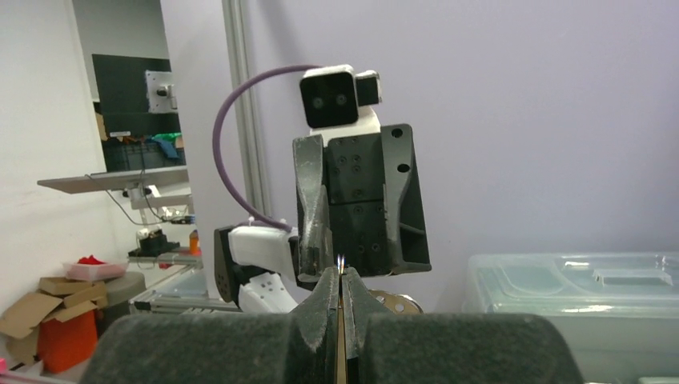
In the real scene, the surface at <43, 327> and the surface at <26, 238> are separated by 57.7cm, point to point.
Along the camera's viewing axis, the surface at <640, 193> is 55.4cm out.
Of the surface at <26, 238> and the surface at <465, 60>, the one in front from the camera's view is the surface at <465, 60>.
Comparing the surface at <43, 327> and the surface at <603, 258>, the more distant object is the surface at <43, 327>.
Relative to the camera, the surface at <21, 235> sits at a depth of 209.8cm.
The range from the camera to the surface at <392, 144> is 22.8cm.
